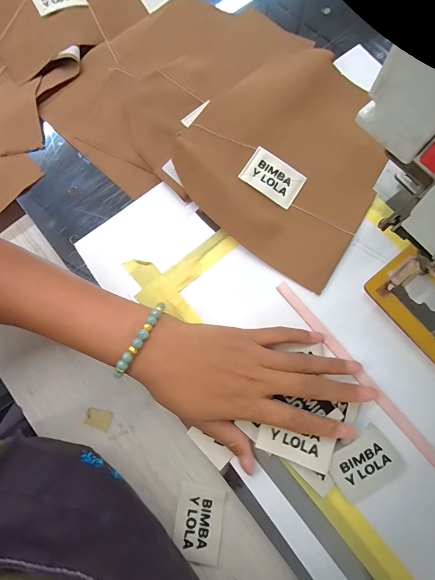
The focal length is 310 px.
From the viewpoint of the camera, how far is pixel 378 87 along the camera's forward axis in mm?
168

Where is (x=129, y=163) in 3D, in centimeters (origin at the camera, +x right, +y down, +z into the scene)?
(-9.1, -13.1, 32.5)

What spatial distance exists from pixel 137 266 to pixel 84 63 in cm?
25.2

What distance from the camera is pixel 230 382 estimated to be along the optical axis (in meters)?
0.244

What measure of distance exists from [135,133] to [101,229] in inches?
4.27

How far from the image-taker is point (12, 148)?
0.332 metres

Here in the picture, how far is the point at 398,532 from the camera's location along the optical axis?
25.0 centimetres

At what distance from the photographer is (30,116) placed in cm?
34.4

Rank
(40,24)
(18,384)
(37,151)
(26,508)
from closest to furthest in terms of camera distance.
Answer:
(26,508)
(18,384)
(37,151)
(40,24)

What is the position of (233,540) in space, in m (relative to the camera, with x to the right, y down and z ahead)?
(0.014, 0.214, 0.268)

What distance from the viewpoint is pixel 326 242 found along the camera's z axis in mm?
303

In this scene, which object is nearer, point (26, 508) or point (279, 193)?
point (26, 508)

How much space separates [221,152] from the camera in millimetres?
306

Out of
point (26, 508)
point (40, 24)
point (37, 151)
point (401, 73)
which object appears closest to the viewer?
point (401, 73)

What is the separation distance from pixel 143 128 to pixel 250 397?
11.25 inches

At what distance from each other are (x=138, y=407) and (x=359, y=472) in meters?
0.198

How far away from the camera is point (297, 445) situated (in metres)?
0.254

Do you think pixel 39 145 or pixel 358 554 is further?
pixel 39 145

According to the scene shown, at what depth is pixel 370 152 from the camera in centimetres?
32.1

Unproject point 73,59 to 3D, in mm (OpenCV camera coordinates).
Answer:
(-162, -260, 353)

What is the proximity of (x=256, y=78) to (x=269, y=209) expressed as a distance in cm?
14.5

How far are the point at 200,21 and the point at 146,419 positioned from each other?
1.444 ft

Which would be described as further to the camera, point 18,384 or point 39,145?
point 39,145
